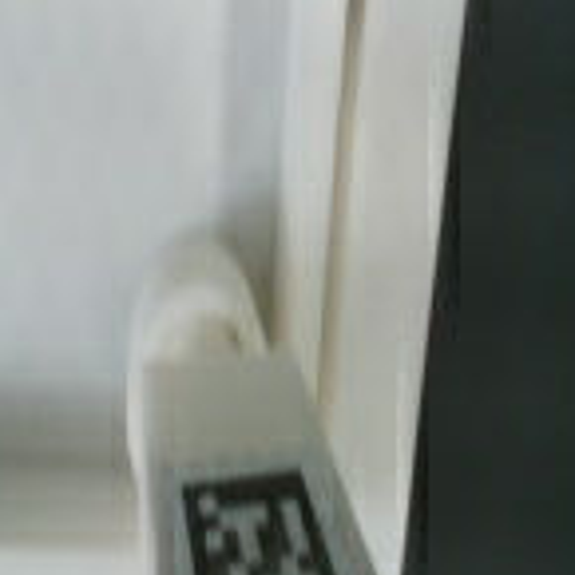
the depth at the surface at (267, 17)? -> Approximately 0.154 meters.
the depth at the surface at (105, 29)? -> Approximately 0.147 meters.
the depth at the surface at (569, 343)? -> Approximately 0.186 meters.
the depth at the surface at (17, 33)? -> Approximately 0.143 meters.
